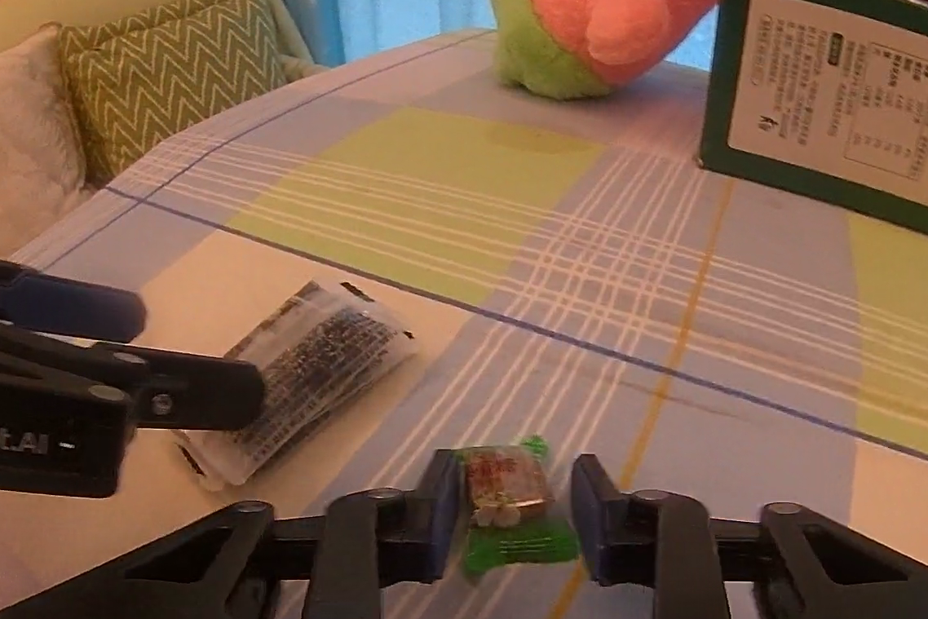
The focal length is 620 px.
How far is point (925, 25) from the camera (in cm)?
23.3
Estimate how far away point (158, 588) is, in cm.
6.1
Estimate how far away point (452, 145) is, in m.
0.349
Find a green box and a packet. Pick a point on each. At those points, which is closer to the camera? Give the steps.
Green box: at (853, 95), depth ≈ 27.2 cm
Packet: at (509, 497), depth ≈ 13.3 cm
Comparison: 13.3 < 27.2
Answer: packet
